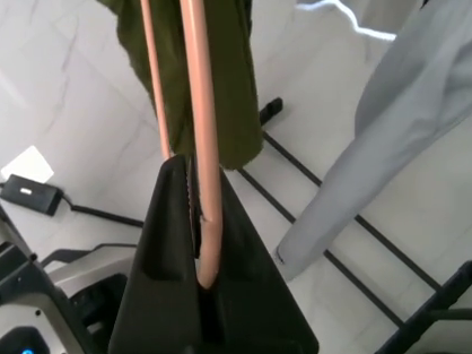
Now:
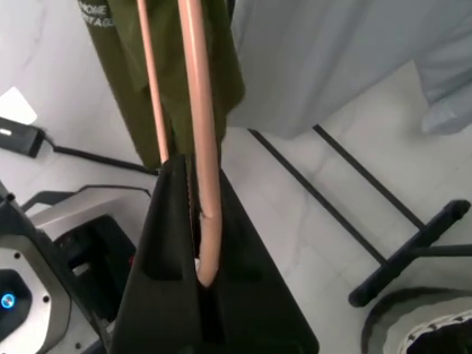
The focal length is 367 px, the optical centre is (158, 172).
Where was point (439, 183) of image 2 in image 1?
[452, 243]
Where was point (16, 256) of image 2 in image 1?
[37, 313]
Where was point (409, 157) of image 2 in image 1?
[418, 217]
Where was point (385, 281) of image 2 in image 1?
[405, 345]
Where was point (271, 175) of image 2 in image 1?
[282, 235]
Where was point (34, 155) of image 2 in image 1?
[52, 214]
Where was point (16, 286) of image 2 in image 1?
[35, 343]
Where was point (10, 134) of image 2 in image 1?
[30, 193]
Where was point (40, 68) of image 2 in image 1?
[60, 132]
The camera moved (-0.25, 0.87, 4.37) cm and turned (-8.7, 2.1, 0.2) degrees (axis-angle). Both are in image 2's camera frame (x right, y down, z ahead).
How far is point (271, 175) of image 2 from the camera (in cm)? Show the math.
Same point in image 1: (282, 235)
Lens distortion: small
Without the rotation = (282, 235) rotated by (8.7, -2.1, -0.2) degrees = (266, 178)
Shift in x = 266 − 271 = -5 px, too small to triangulate
Depth by eye ≈ 106.3 cm
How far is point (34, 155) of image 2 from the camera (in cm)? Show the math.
Same point in image 1: (52, 214)
Lens distortion: small
Without the rotation = (52, 214) rotated by (8.7, -2.1, -0.2) degrees = (38, 159)
Shift in x = 38 − 34 = 4 px, too small to triangulate
Depth by eye ≈ 116.9 cm
